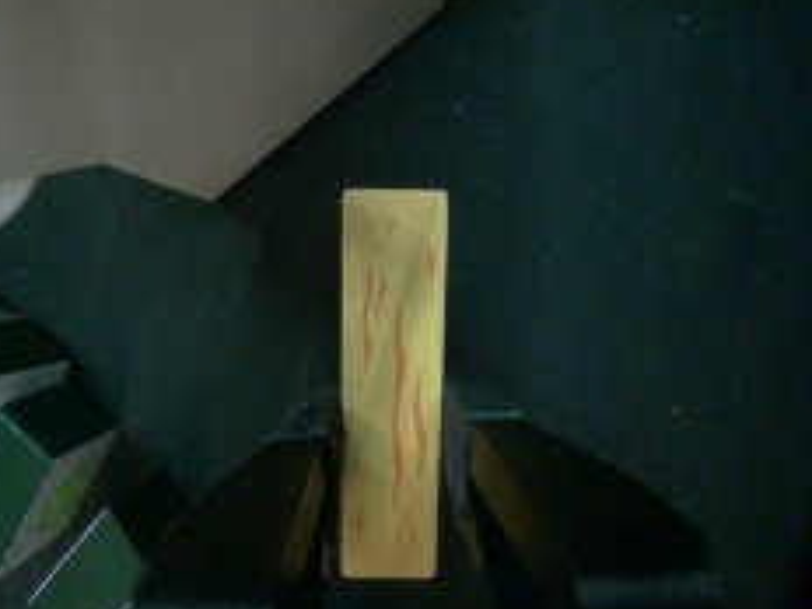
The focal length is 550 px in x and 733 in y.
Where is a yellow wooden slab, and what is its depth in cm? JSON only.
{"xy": [393, 243], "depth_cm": 12.4}
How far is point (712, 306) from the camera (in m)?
0.178
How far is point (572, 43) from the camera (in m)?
0.181
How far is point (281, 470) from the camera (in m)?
0.100
